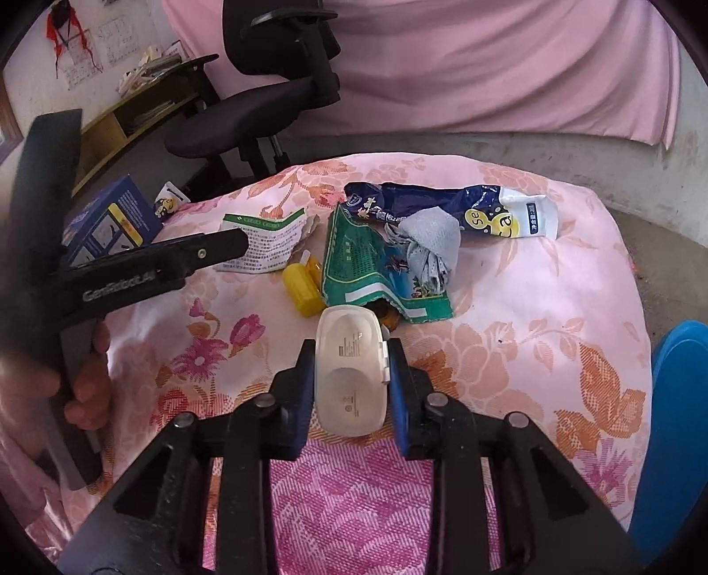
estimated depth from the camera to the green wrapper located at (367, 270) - 0.135 meters.
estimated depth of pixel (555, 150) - 0.701 meters.
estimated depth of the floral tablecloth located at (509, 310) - 0.127 meters.
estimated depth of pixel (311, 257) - 0.161 meters.
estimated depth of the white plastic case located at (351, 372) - 0.102 meters.
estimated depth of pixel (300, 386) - 0.084 meters.
